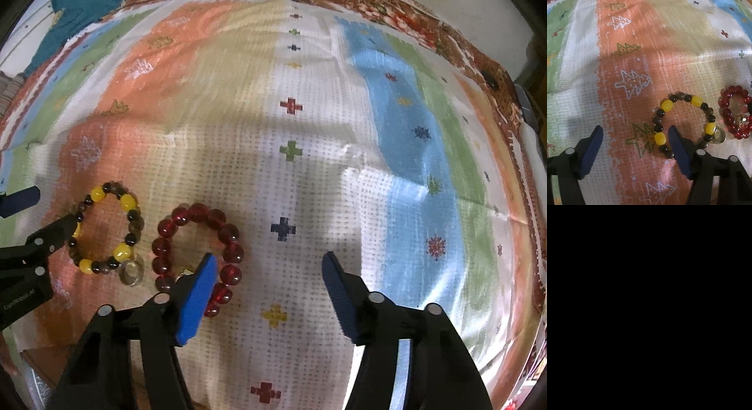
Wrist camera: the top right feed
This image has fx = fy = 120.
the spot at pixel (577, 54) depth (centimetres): 16.2
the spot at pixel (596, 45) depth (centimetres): 16.8
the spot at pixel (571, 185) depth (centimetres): 4.2
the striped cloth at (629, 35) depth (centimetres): 17.5
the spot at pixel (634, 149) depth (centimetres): 12.7
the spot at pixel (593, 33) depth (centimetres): 17.4
